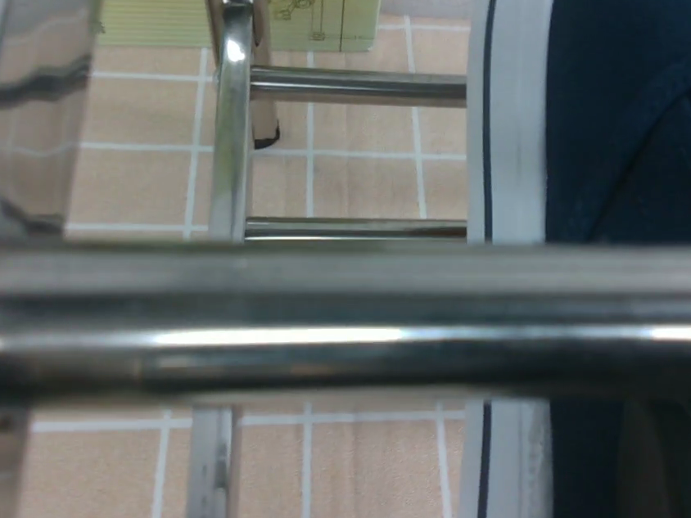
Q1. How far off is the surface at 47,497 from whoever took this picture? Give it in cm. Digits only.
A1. 25.0

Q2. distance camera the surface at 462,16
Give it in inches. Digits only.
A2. 15.3

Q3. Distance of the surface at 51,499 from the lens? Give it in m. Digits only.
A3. 0.249

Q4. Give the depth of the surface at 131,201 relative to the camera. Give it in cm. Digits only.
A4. 31.3

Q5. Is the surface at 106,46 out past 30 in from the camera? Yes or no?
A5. No.

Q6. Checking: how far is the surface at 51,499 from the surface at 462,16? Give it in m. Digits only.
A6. 0.295

